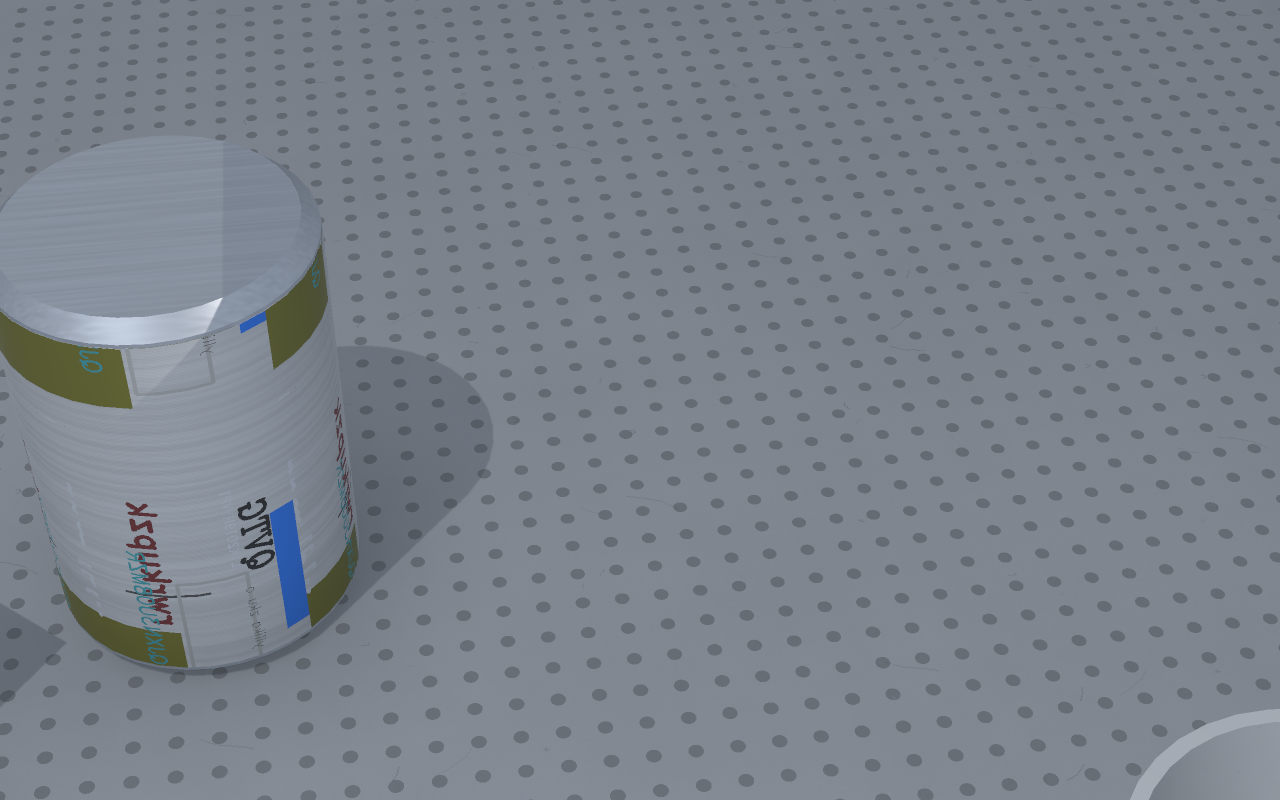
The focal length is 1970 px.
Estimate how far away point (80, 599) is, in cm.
47.1
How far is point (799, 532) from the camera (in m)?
0.515
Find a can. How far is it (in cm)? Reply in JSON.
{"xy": [180, 397], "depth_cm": 41.6}
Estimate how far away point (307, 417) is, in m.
0.445
